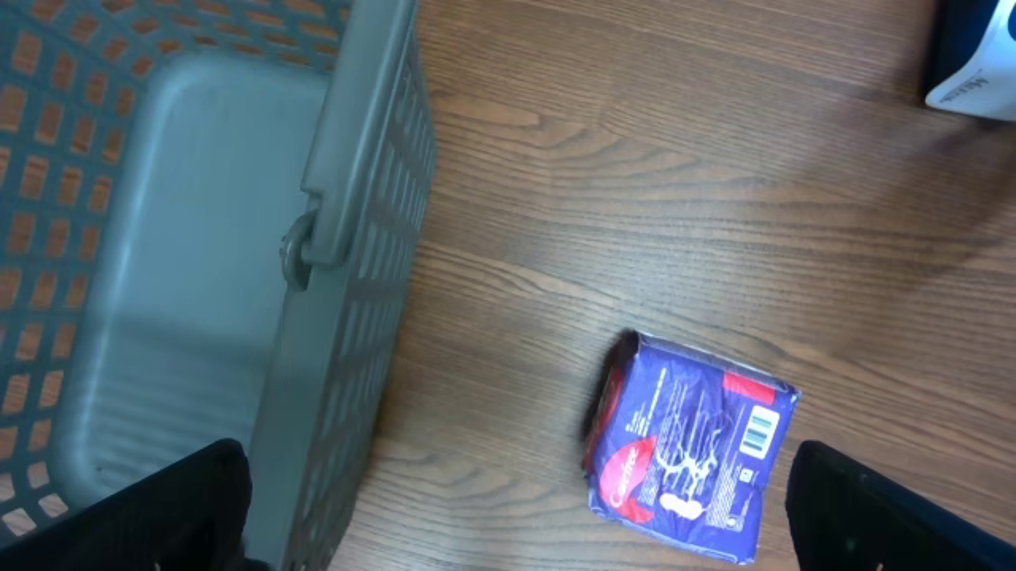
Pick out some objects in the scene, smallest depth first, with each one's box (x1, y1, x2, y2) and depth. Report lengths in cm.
1. purple snack package: [584, 331, 800, 565]; 34.6 cm
2. gray plastic basket: [0, 0, 435, 569]; 41.5 cm

